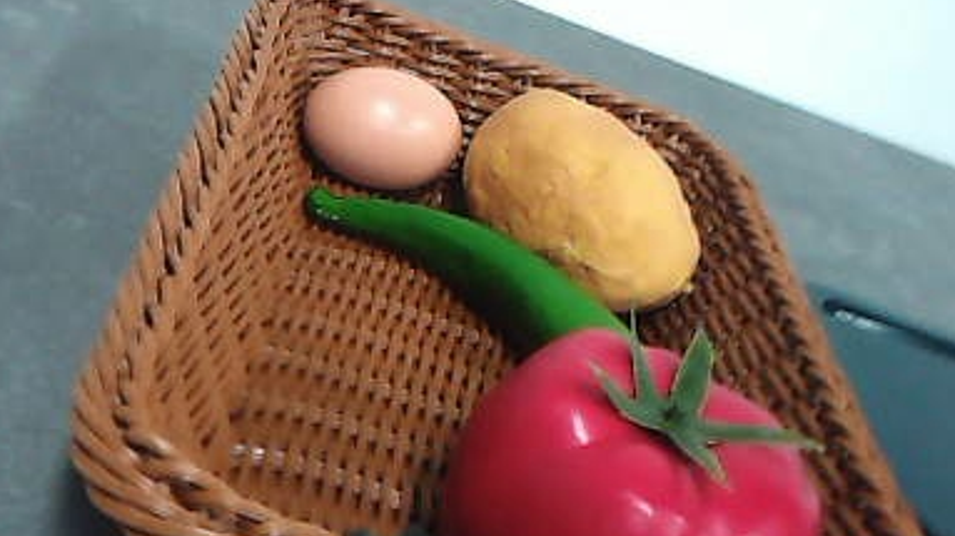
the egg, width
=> 5.8 cm or so.
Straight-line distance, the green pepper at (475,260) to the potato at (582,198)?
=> It comes to 4.2 cm.
